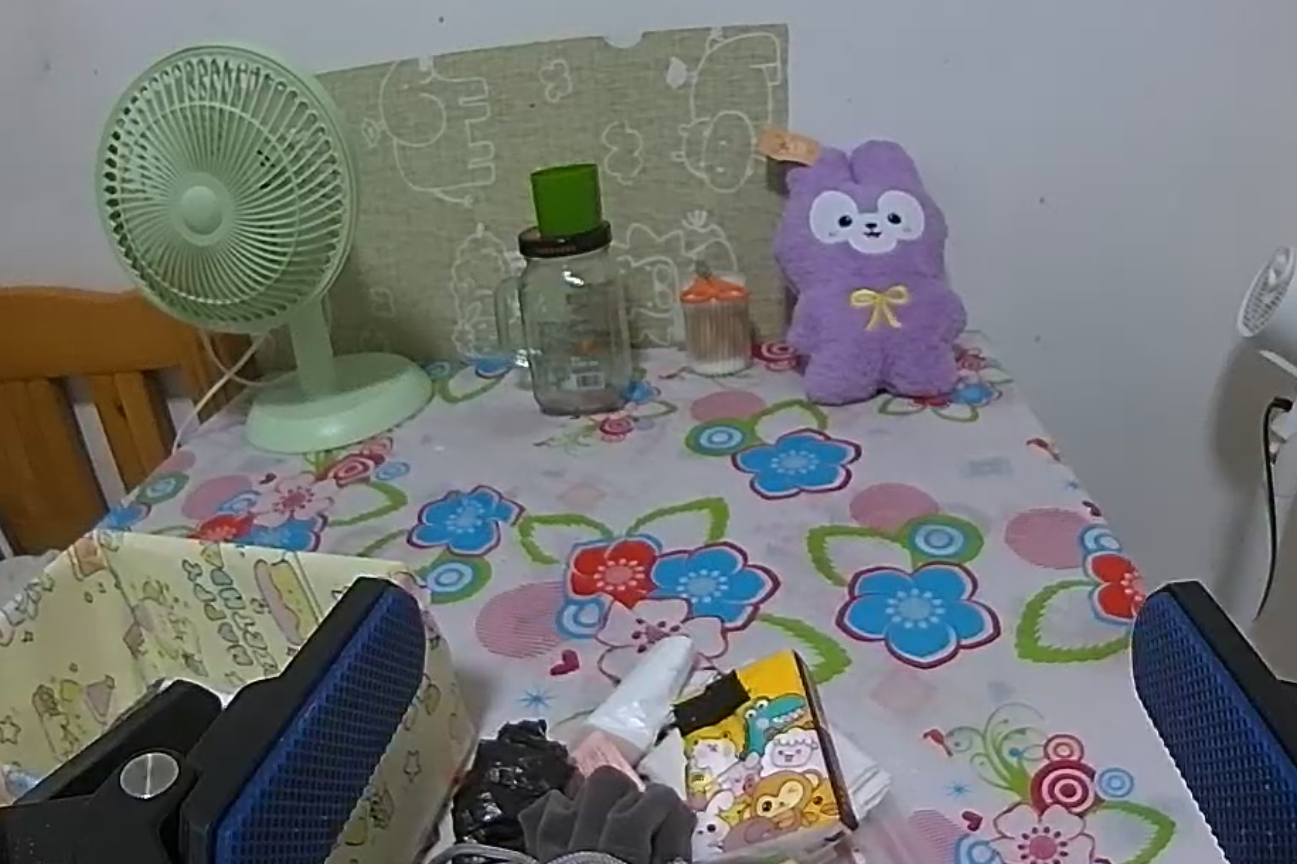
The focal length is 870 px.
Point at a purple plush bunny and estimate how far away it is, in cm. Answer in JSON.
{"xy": [857, 237], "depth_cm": 67.4}
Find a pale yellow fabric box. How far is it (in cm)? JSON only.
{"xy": [118, 614], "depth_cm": 32.6}
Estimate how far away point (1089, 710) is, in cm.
34.5
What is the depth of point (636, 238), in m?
0.776
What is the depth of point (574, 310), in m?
0.647
